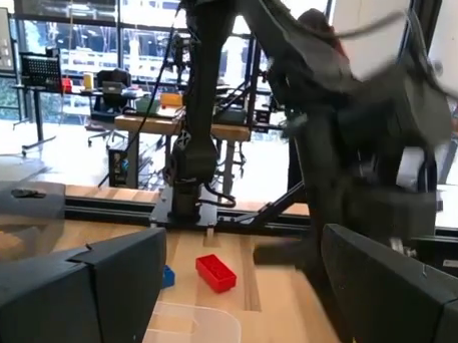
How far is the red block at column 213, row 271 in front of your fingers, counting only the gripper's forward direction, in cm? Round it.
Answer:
I'd say 31 cm.
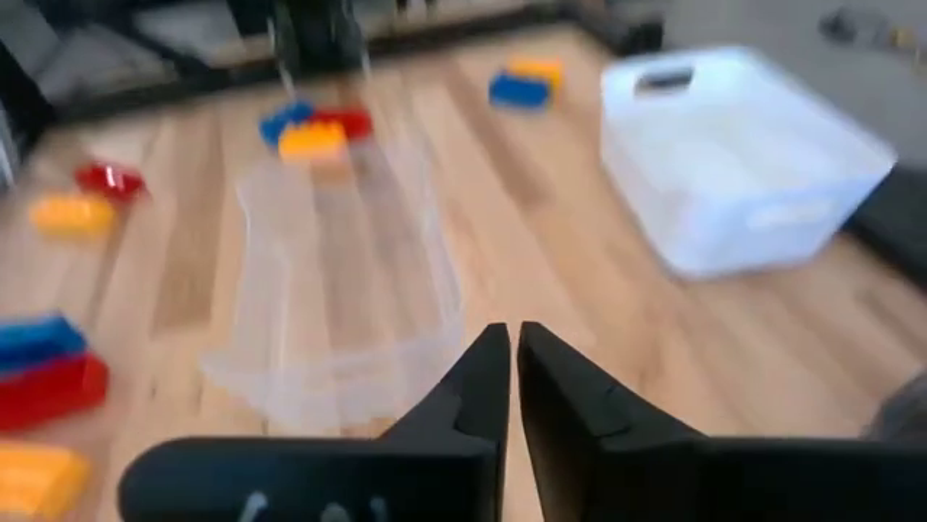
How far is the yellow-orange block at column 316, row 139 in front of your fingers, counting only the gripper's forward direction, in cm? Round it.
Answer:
I'd say 41 cm.
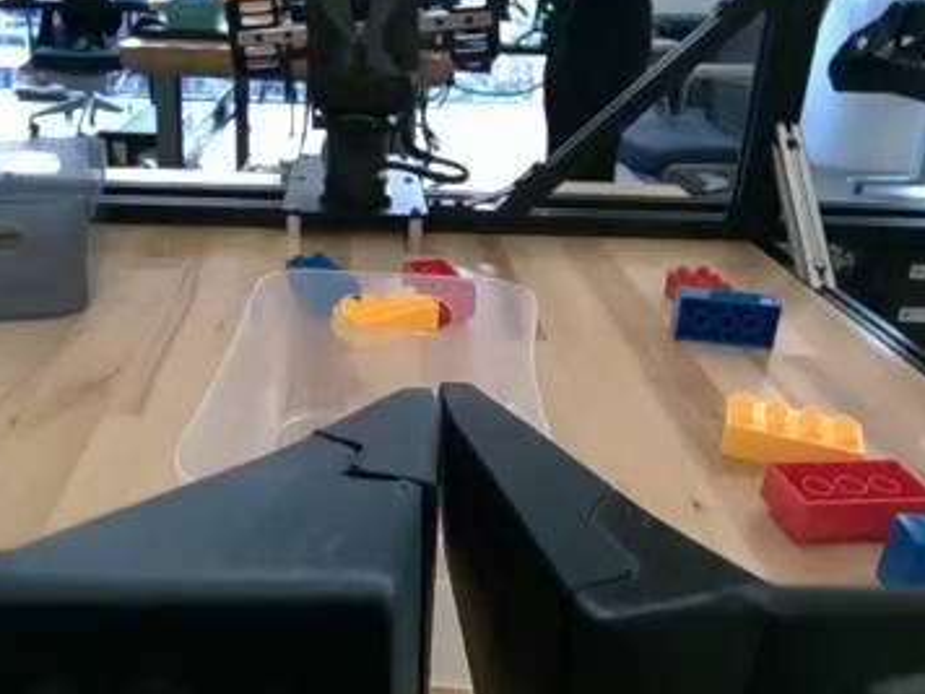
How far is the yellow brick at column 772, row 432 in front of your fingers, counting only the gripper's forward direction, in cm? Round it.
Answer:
I'd say 28 cm.
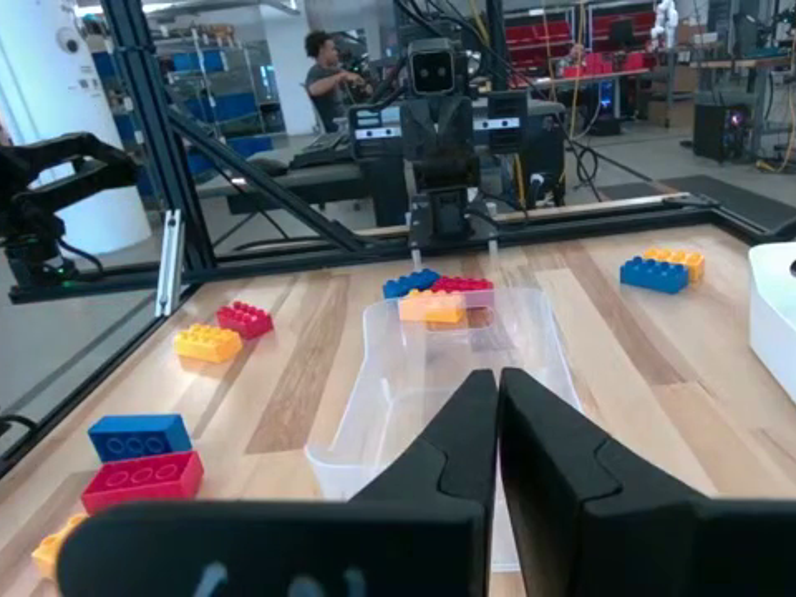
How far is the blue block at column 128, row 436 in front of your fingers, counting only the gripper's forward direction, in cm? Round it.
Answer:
I'd say 23 cm.
